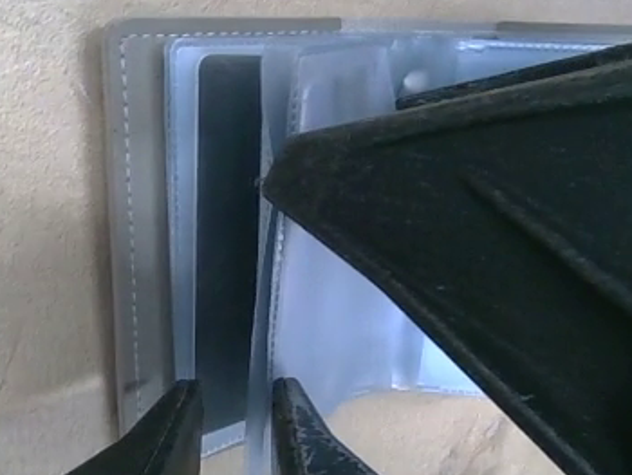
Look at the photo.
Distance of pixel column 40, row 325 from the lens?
14.3 cm
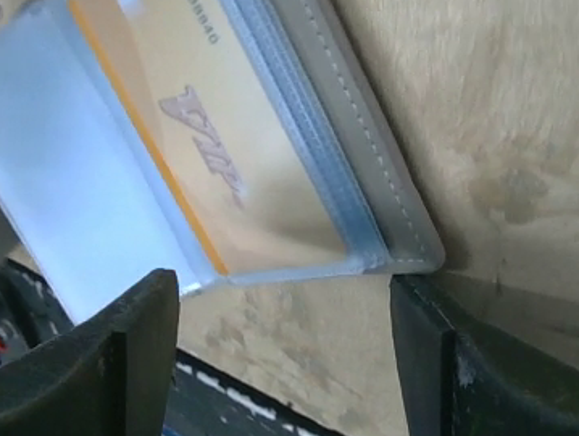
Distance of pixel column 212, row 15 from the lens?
13.0 cm
